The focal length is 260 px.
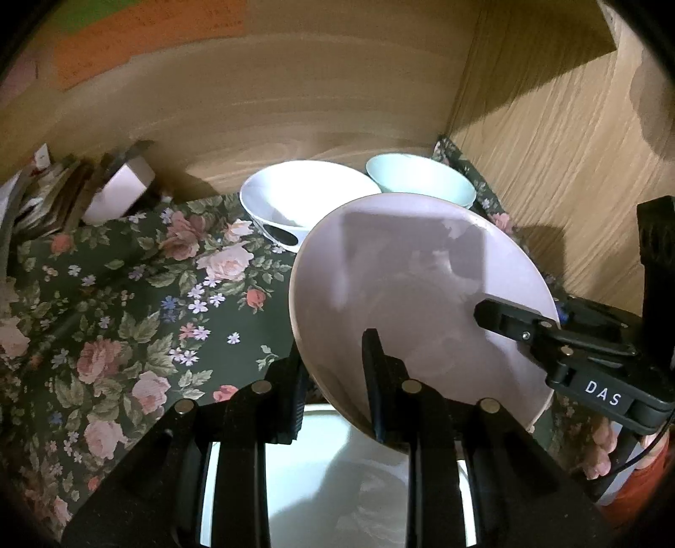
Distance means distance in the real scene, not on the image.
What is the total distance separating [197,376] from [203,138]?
23.6 centimetres

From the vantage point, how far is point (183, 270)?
8.49 inches

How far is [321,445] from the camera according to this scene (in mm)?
128

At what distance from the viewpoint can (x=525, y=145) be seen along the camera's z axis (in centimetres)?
23.9

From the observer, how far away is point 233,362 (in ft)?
0.57

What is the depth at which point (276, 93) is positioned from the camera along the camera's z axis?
226 mm

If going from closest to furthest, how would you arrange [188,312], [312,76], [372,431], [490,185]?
[372,431], [188,312], [312,76], [490,185]

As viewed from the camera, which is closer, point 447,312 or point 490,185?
point 447,312

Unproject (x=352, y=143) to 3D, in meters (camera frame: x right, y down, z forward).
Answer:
(0.021, -0.175, 0.321)

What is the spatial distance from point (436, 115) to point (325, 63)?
20.4 cm

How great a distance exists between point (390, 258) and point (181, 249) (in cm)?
20.6

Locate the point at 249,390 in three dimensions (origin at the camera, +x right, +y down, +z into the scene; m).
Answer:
(-0.029, 0.039, 0.075)

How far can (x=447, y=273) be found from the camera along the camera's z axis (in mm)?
171

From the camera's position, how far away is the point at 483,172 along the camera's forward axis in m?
0.32

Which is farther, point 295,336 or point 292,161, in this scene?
point 292,161

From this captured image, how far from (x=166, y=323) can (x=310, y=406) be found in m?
0.14

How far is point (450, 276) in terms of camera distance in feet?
0.56

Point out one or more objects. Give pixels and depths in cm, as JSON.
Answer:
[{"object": "pale pink plate", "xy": [422, 295], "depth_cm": 16.6}, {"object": "flowered cloth", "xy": [147, 304], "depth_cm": 18.5}, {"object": "mint bowl", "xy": [417, 181], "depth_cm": 34.7}]
